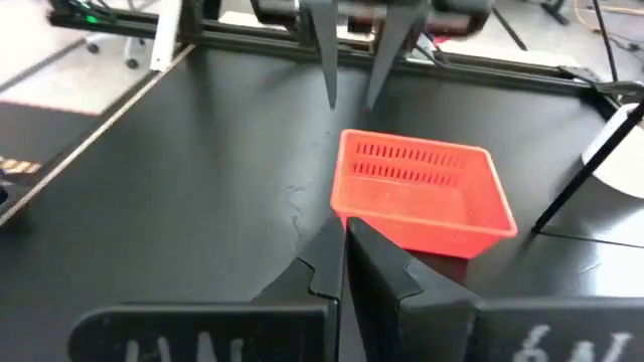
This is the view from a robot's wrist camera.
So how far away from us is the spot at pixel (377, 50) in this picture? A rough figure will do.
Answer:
25 centimetres
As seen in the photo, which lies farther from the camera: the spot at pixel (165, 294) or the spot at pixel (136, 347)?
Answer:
The spot at pixel (165, 294)
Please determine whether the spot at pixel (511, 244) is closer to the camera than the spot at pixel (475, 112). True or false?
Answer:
True
